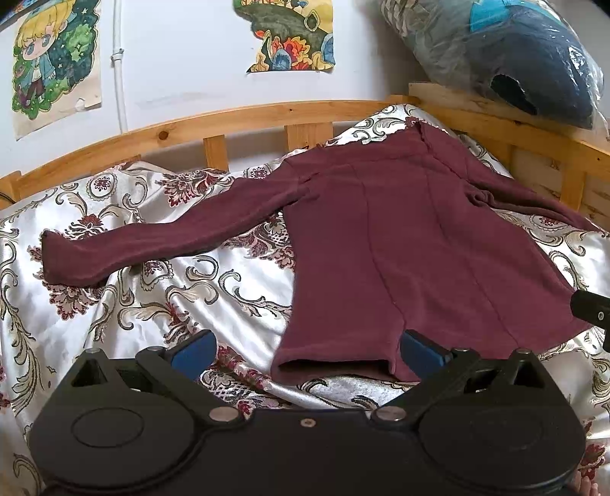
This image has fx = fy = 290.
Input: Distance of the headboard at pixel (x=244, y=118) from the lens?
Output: Somewhere near 554 mm.
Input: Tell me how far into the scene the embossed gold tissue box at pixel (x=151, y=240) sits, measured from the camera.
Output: There isn't an embossed gold tissue box in this view.
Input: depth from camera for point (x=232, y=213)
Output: That's 432 mm.
